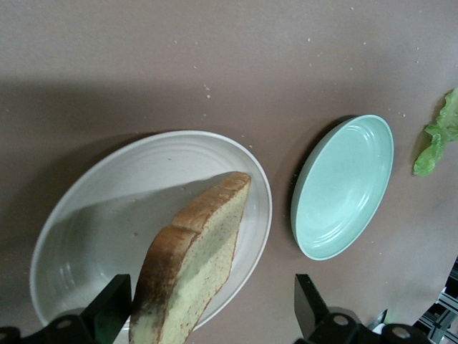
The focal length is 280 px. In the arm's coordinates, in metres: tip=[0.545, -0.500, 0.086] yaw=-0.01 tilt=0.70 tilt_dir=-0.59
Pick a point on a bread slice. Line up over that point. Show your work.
Bread slice: pixel (189, 256)
Going straight down, the gripper lands at: (197, 260)
Offset right in the image ~ -0.008 m
Offset up in the image ~ 0.013 m
Image right, in the arm's axes = (cos(yaw), sin(yaw)) = (cos(-0.01), sin(-0.01)) = (1.000, -0.010)
Image up, in the arm's axes = (-sin(yaw), cos(yaw)) = (0.010, 1.000)
Move = offset right * image right + offset up * image up = -0.008 * (1.000, -0.010) + 0.013 * (0.010, 1.000) = (-0.008, 0.013) m
Goal = tip + move = (0.545, -0.500) + (-0.008, 0.013) = (0.537, -0.487) m
Length of the move = sqrt((-0.008)**2 + 0.013**2) = 0.015 m
Already lined up (within 0.02 m)? 0.015 < 0.02, so yes
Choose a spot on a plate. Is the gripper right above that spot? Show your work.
Plate: pixel (344, 175)
Going straight down, the gripper lands at: (197, 260)
Offset right in the image ~ 0.266 m
Offset up in the image ~ -0.043 m, after correcting for the viewing angle (in raw pixels, the point is above the landing spot)
Image right, in the arm's axes = (cos(yaw), sin(yaw)) = (cos(-0.01), sin(-0.01)) = (1.000, -0.010)
Image up, in the arm's axes = (-sin(yaw), cos(yaw)) = (0.010, 1.000)
Move = offset right * image right + offset up * image up = 0.266 * (1.000, -0.010) + (-0.043) * (0.010, 1.000) = (0.266, -0.046) m
Goal = tip + move = (0.545, -0.500) + (0.266, -0.046) = (0.811, -0.546) m
Length of the move = sqrt(0.266**2 + (-0.046)**2) = 0.270 m
Lined up (within 0.02 m)? 0.270 >= 0.02, so no
